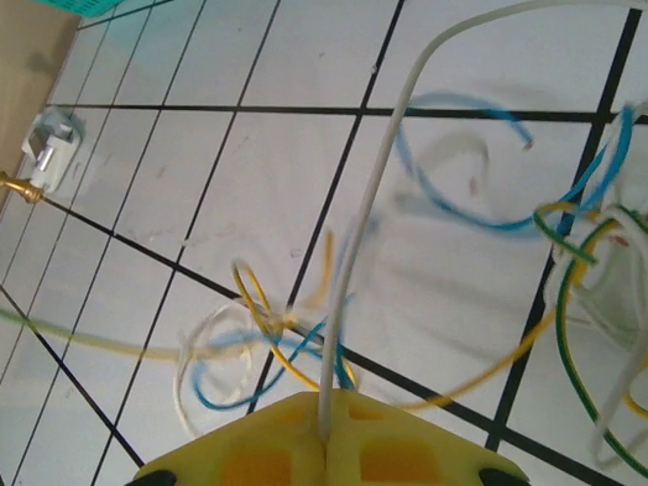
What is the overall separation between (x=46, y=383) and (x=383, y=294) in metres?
0.294

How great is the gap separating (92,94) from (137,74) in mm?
96

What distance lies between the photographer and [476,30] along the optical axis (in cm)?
19.2

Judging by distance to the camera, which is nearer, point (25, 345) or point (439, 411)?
point (439, 411)

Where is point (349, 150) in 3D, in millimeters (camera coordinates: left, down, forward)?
(-11, -41, 219)

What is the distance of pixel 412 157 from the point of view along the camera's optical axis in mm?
195

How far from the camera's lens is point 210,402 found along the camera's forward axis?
0.230 metres

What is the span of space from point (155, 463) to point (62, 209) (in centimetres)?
43.0

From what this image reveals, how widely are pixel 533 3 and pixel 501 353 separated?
127mm

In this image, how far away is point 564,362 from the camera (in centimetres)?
13.9

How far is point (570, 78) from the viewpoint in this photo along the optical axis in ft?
0.529

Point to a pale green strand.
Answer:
[66, 330]

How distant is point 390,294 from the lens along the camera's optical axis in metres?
0.183

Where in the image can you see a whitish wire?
[393,123]

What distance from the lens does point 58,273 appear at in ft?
1.301

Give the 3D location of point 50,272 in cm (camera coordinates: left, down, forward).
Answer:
(23.4, 2.5, 41.0)

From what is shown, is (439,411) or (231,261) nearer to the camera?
(439,411)

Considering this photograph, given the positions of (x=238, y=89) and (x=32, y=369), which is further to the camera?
(x=32, y=369)

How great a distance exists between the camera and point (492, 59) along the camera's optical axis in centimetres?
18.3
